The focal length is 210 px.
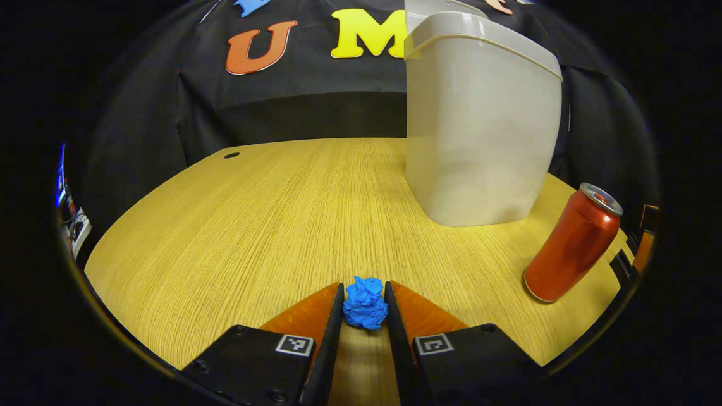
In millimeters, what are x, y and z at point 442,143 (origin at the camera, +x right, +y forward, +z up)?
(79, 177, 66)

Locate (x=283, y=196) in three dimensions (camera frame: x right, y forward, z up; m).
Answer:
(-0.114, 0.283, 0.011)

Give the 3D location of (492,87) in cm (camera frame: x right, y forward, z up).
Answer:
(12.0, 12.6, 12.1)

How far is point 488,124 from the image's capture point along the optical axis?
150 millimetres

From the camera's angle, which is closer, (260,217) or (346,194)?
(260,217)

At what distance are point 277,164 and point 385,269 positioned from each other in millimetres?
363

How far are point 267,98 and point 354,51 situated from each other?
34.9 cm

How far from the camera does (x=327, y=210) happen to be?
250mm

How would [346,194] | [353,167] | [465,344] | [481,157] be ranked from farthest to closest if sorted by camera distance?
[353,167]
[346,194]
[481,157]
[465,344]

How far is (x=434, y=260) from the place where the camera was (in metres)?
0.176

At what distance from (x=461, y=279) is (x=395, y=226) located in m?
0.099

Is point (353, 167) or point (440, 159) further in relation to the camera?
point (353, 167)

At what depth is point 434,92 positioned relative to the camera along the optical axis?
160 mm

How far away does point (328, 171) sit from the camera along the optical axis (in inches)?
14.61

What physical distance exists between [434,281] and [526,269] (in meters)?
0.102

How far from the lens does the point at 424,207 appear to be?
24.4 centimetres

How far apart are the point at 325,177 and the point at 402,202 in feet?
0.484

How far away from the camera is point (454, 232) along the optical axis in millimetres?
211

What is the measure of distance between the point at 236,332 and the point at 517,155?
281 mm

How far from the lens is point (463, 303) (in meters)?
0.129

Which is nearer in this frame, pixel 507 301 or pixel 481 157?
pixel 507 301

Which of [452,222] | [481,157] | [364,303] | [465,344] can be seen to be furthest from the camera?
[452,222]

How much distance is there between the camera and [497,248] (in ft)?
0.591
